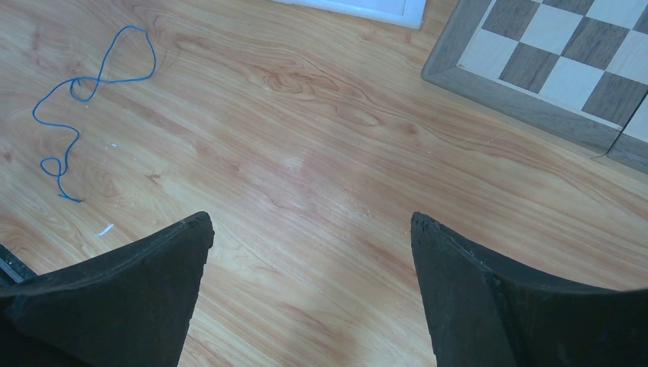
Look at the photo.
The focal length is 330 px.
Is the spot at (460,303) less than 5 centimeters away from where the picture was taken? no
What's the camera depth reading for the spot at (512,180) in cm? Estimated at 26.8 centimeters.
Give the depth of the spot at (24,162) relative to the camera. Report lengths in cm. It's 45.3 centimeters away.
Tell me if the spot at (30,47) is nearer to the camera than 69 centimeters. yes
